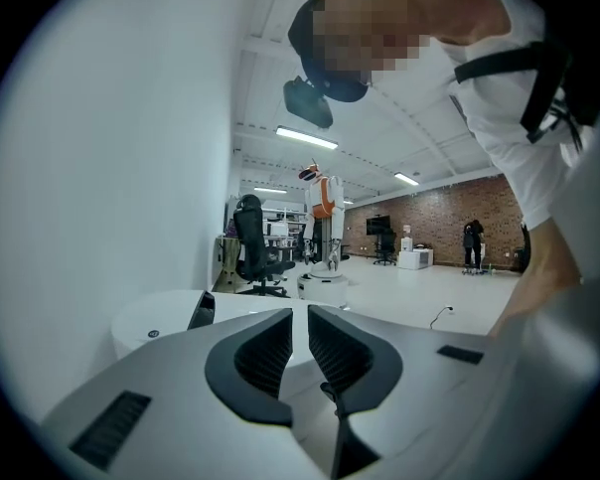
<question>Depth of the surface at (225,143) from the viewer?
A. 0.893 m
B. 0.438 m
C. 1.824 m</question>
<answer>C</answer>
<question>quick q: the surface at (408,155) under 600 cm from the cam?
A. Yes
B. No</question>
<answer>A</answer>
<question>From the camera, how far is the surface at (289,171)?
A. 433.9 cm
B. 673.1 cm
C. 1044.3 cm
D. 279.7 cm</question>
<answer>A</answer>
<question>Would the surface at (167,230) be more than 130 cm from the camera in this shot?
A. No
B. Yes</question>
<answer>A</answer>
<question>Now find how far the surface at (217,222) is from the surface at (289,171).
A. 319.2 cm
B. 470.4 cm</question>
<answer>A</answer>
